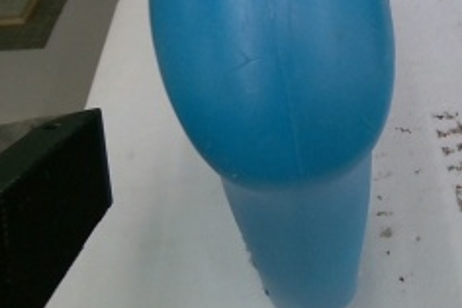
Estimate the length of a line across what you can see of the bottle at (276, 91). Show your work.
Actual span ≈ 4.8 cm
Endpoints: (167, 91), (392, 91)
Span in the image = 392 - 167 = 225 px
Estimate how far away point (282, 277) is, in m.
0.149
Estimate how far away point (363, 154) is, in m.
0.094
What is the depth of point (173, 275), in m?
0.213
